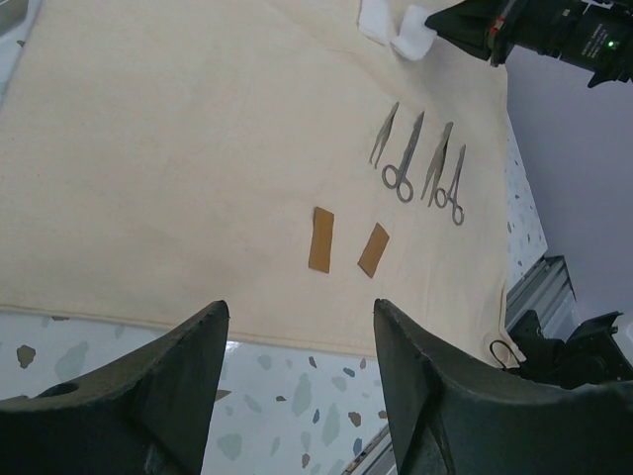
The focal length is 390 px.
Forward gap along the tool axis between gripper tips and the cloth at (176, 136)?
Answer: 17.0 cm
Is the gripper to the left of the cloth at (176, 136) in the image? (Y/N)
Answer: N
